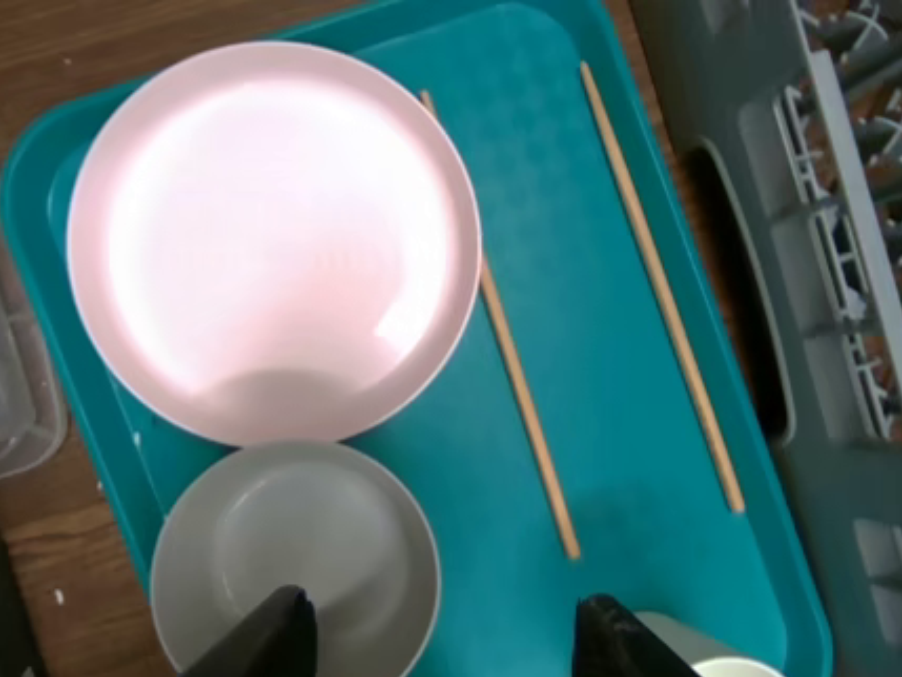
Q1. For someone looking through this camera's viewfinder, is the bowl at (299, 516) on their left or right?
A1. left

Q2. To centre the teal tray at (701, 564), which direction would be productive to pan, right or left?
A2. right

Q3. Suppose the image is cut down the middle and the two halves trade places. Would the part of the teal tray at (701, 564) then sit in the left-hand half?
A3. yes

